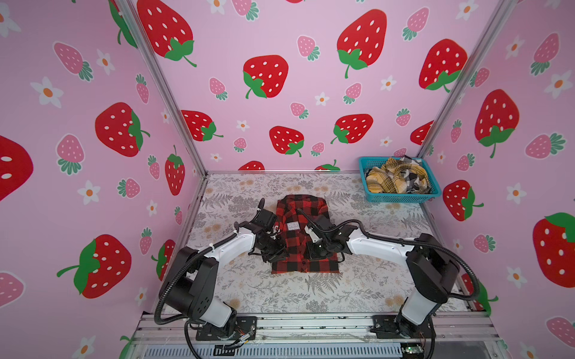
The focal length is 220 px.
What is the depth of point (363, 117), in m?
1.030
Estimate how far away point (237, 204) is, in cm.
109.7
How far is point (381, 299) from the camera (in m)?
0.818
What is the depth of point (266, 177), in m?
1.220
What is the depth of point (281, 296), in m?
0.828
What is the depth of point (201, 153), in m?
1.172
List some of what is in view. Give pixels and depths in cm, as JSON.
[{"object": "yellow plaid shirt", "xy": [404, 175], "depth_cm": 107.9}, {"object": "teal plastic basket", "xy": [366, 164], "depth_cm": 117.7}]
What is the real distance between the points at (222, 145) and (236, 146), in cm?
6.5
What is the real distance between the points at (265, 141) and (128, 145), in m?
0.574
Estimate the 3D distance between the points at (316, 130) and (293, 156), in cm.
19.9
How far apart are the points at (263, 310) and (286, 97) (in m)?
0.860
